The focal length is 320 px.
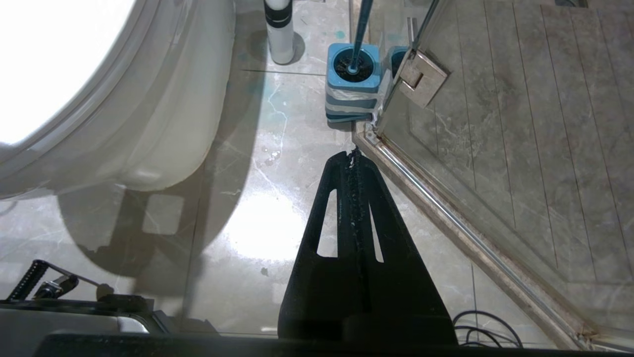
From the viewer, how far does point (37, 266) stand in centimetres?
62.3

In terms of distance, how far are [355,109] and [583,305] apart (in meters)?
0.53

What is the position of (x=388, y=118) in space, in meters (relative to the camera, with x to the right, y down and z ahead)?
(0.133, -0.112, 0.592)

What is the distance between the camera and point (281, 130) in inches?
28.42

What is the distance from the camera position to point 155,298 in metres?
0.61

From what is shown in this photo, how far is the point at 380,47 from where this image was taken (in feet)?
1.87

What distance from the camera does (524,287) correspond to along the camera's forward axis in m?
0.57

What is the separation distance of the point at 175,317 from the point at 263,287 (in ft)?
0.57

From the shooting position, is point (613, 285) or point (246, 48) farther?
point (246, 48)

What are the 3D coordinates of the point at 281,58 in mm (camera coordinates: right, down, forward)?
(-84, -283, 756)

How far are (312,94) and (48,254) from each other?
2.126 ft

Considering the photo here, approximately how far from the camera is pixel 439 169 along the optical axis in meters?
0.59

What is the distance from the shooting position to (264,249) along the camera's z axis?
63.9cm

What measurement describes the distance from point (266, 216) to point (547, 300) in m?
0.55

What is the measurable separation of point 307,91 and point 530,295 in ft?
2.01

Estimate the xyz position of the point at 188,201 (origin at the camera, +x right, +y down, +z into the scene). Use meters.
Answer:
(-0.271, 0.049, 0.672)

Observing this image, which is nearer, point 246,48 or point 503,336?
point 503,336

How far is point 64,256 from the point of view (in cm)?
63.7

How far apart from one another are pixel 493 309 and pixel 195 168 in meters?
0.66

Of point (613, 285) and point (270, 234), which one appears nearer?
point (613, 285)

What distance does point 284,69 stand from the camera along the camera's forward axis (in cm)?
77.5
